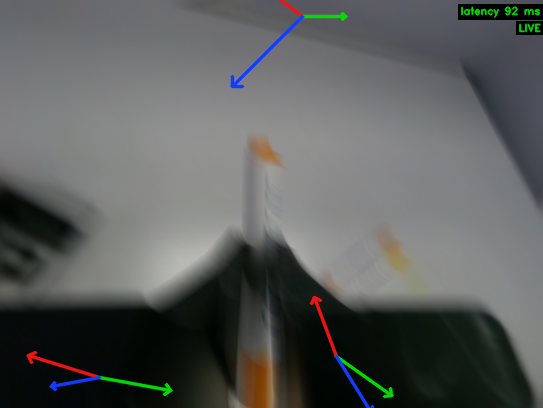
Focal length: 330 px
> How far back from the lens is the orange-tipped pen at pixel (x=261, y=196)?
Around 5.6 in.
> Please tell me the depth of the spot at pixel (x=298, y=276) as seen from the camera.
Roughly 3.8 in.
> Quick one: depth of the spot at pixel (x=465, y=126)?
Approximately 25.0 in.
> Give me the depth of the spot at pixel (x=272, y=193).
Close to 5.7 in.
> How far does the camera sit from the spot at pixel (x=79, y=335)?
About 1.3 in from the camera.
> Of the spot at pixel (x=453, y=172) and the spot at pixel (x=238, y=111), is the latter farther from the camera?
No.
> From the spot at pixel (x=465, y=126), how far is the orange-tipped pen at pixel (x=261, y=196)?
approx 25.1 in
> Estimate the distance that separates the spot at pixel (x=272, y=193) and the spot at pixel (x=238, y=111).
The distance is about 11.7 in.
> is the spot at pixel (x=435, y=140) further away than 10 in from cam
Yes.
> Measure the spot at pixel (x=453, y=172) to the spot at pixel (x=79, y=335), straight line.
It comes to 23.9 in.
